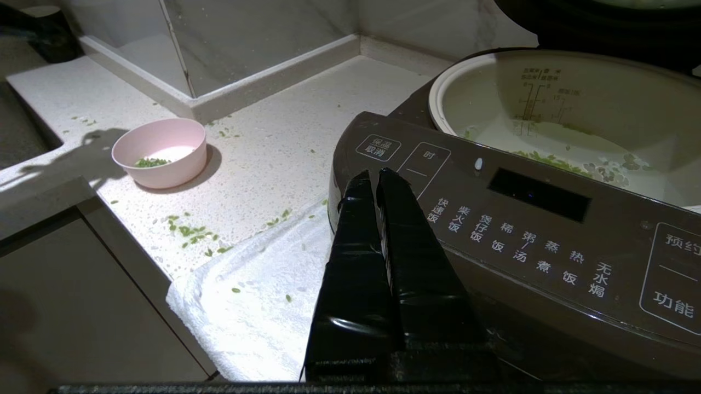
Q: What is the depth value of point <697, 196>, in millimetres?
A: 268 millimetres, roughly.
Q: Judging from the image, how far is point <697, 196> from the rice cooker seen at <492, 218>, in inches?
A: Looks like 9.2 inches.
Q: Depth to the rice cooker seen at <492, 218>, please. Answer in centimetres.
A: 15.6 centimetres.
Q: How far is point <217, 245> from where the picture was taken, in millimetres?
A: I'd say 395 millimetres.
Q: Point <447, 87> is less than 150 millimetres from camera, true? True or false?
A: False
